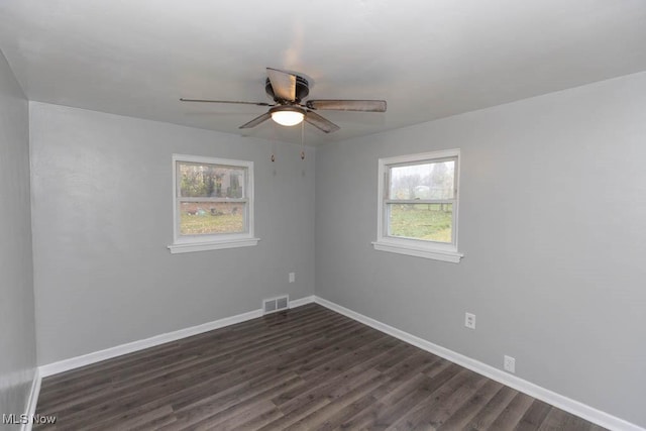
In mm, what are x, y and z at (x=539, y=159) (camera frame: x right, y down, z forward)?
(1715, -440, 2377)

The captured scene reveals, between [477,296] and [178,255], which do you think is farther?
[178,255]

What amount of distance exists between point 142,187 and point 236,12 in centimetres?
237

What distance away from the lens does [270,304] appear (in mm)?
4117

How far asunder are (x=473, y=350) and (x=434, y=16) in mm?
2760

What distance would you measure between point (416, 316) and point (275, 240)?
6.76 feet

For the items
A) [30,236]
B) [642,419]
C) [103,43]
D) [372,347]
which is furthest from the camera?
[372,347]

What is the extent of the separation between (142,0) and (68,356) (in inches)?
122

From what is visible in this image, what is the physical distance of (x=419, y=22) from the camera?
1.44 metres

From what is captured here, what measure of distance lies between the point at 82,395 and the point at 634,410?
13.2ft

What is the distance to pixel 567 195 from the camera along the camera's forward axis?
224 cm

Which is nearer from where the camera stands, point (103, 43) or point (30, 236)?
point (103, 43)

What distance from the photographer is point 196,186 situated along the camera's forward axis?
11.7 ft

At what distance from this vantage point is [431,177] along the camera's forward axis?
3244 mm

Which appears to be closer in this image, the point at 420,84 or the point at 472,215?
the point at 420,84

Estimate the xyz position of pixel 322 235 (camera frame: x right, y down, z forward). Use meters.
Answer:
(-0.01, 0.30, 4.49)

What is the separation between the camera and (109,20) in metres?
1.43

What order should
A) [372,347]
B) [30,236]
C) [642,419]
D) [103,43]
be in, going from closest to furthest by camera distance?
[103,43], [642,419], [30,236], [372,347]

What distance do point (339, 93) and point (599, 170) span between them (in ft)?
6.33

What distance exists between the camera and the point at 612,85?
6.70 feet

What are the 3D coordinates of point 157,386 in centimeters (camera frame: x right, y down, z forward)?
(-139, 144, 253)

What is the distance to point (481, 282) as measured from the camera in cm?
275

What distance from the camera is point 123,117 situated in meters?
2.97
